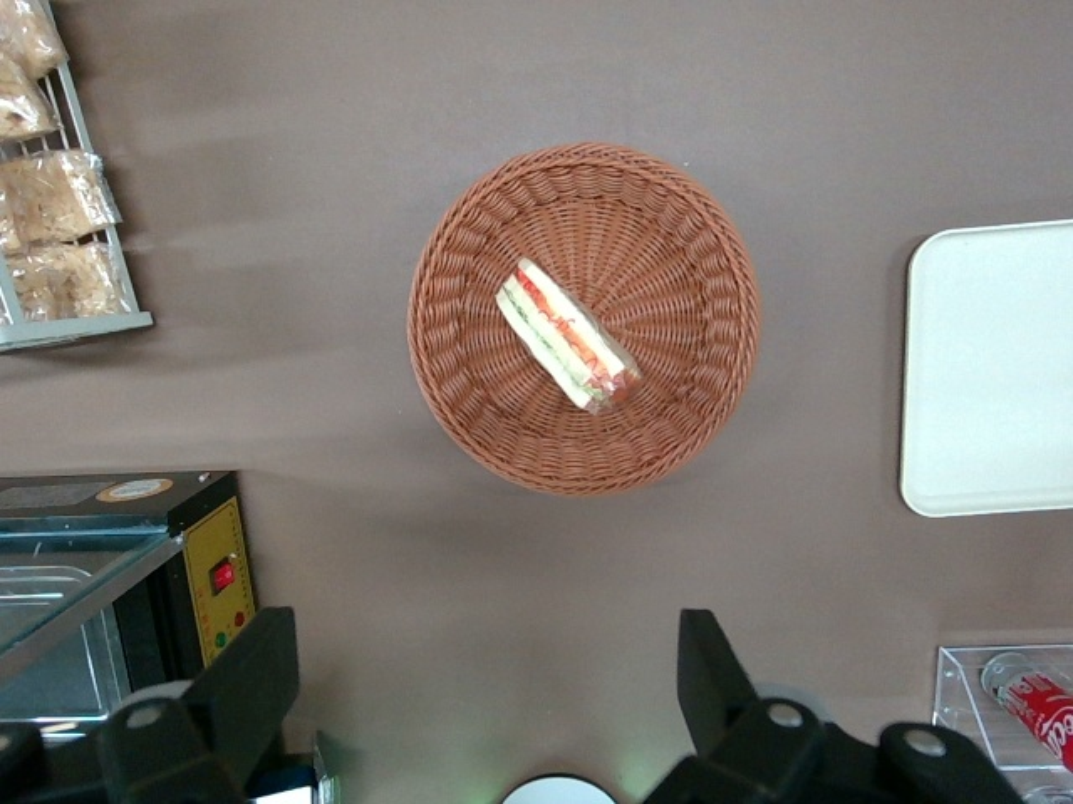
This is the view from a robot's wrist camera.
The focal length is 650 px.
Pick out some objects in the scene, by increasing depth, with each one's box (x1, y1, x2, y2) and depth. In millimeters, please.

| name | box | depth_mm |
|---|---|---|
| packaged bread | [496, 258, 640, 414] | 504 |
| packaged bread | [0, 149, 119, 243] | 549 |
| clear plastic container | [0, 566, 131, 740] | 556 |
| packaged bread | [8, 243, 129, 318] | 563 |
| gray wire rack | [0, 64, 153, 352] | 566 |
| brown wicker basket | [409, 144, 759, 496] | 568 |
| red soda can | [981, 652, 1073, 770] | 600 |
| white rectangular tray | [900, 221, 1073, 516] | 602 |
| clear plastic container | [932, 645, 1073, 804] | 667 |

